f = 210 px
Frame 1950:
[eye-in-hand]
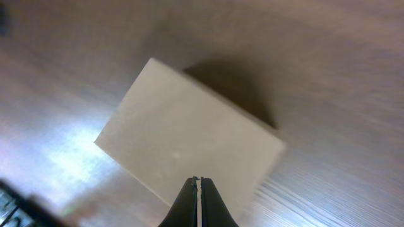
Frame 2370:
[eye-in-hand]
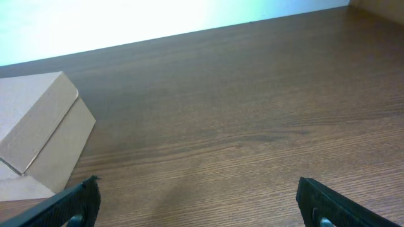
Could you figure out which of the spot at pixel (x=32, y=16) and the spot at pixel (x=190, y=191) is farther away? the spot at pixel (x=32, y=16)
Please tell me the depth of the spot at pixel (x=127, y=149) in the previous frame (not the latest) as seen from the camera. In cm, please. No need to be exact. ~27 cm
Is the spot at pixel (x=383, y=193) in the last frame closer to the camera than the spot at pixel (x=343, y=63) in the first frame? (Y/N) Y
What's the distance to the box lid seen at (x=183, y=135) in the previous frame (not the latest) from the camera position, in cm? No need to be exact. ~25 cm
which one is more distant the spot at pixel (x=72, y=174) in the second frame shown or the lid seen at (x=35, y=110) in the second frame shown the spot at pixel (x=72, y=174) in the second frame shown
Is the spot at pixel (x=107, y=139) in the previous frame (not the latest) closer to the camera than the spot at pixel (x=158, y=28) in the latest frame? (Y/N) Y
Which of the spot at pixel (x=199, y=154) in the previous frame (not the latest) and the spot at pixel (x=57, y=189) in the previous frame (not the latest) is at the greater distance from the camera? the spot at pixel (x=57, y=189) in the previous frame (not the latest)
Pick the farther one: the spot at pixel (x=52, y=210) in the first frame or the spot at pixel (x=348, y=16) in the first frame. the spot at pixel (x=52, y=210) in the first frame
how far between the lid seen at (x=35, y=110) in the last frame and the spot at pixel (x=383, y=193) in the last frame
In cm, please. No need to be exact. ~39 cm
